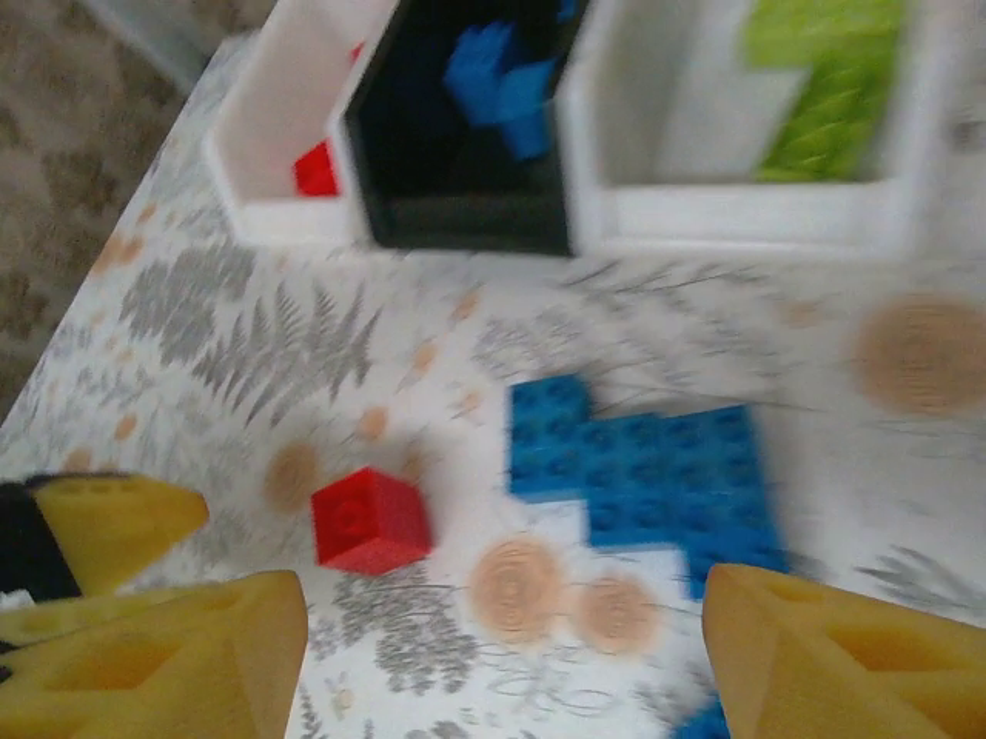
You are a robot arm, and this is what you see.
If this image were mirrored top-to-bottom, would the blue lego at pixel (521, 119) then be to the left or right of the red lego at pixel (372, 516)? right
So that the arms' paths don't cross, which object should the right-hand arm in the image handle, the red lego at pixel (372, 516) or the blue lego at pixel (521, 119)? the blue lego
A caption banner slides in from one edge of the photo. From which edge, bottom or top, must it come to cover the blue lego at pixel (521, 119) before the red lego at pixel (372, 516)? top
